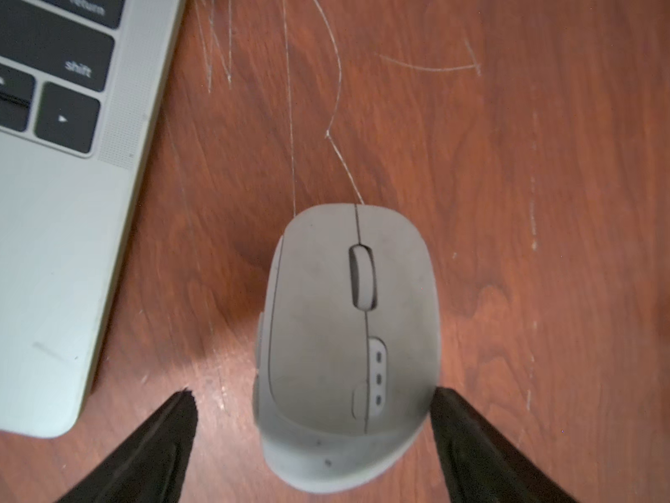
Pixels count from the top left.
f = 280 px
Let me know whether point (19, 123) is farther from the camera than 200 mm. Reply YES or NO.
NO.
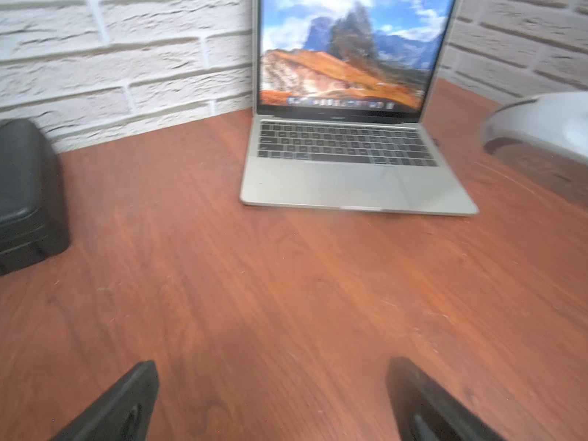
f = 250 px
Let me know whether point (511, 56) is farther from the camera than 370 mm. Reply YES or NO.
YES.
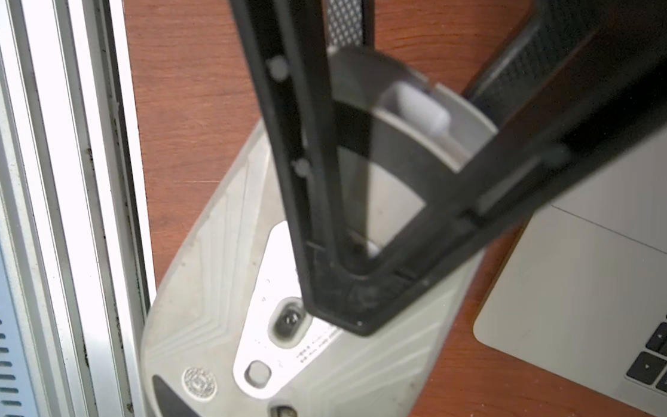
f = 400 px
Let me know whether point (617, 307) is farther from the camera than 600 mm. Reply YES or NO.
NO.
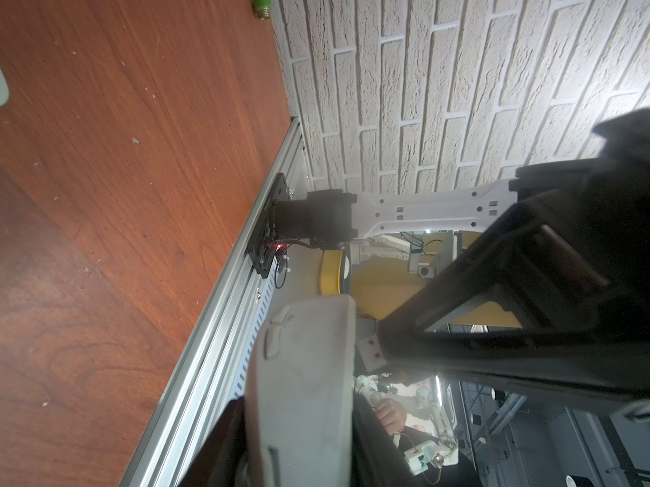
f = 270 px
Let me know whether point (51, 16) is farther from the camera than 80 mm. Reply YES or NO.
YES.
